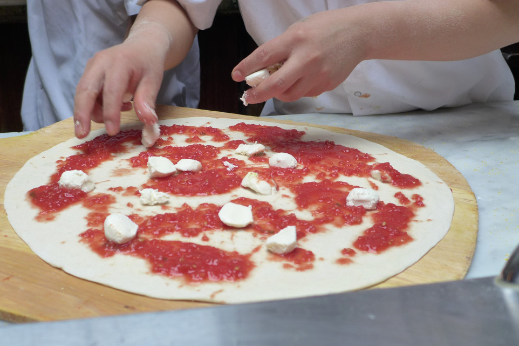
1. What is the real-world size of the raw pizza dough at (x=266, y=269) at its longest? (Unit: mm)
420 millimetres
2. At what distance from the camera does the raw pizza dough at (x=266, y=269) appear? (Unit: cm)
63.6 centimetres
